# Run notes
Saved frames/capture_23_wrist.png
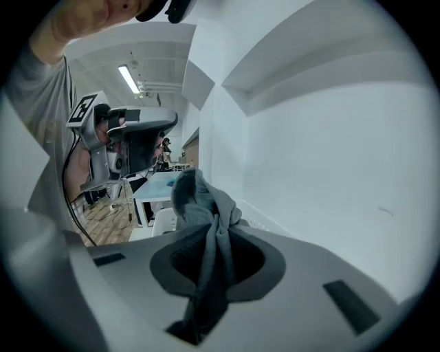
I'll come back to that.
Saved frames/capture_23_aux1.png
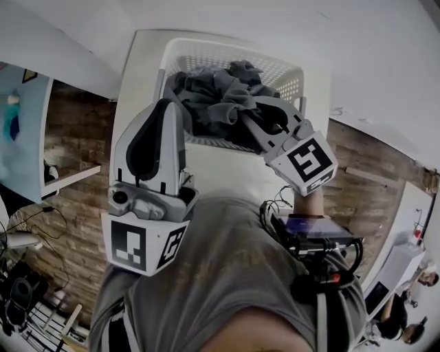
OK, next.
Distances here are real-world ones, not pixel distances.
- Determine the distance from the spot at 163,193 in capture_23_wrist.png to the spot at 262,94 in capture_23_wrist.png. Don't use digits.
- ninety-seven centimetres
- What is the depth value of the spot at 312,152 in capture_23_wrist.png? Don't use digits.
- twenty-four centimetres
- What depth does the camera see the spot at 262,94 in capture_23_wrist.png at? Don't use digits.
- thirty-eight centimetres
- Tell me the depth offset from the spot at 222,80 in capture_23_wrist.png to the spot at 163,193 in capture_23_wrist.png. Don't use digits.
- forty-one centimetres
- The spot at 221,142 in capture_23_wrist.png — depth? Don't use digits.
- forty-eight centimetres
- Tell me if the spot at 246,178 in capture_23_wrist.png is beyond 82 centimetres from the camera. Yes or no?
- no
